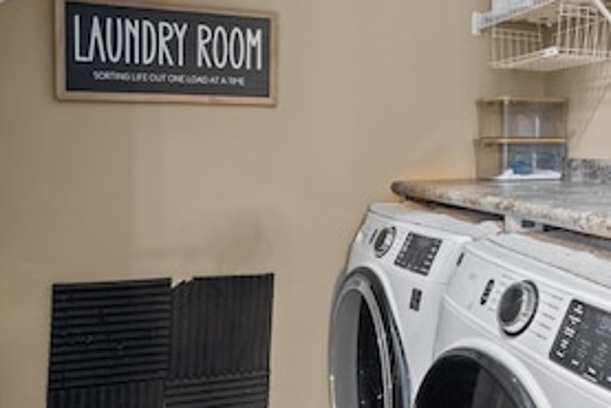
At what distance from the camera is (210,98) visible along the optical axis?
7.19ft

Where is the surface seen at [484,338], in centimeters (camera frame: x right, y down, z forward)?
(33, 25, 116)

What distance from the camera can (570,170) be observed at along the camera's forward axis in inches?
89.3

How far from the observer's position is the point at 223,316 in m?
2.26

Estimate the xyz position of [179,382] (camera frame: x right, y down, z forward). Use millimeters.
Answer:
(-361, 551, 2235)

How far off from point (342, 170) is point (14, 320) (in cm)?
105

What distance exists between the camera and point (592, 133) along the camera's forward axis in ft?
7.14

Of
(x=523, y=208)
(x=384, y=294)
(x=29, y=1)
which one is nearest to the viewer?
(x=523, y=208)

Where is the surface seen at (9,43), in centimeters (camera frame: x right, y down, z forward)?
(-82, -47, 209)

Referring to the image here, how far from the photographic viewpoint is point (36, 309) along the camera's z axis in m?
2.17

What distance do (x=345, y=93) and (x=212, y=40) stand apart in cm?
47

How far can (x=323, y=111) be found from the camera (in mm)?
2286

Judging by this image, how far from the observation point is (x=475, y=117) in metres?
2.41

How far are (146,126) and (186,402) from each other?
88 cm

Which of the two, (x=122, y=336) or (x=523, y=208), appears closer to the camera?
(x=523, y=208)

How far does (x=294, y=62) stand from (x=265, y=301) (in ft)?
2.65

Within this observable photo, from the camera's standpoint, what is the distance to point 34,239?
215 centimetres

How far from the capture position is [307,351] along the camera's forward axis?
2.32 meters

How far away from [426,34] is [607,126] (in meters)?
0.75

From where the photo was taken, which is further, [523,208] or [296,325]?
[296,325]

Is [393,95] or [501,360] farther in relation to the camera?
[393,95]

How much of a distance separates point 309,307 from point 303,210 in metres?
0.33

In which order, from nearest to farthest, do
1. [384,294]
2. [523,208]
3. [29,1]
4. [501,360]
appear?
1. [501,360]
2. [523,208]
3. [384,294]
4. [29,1]
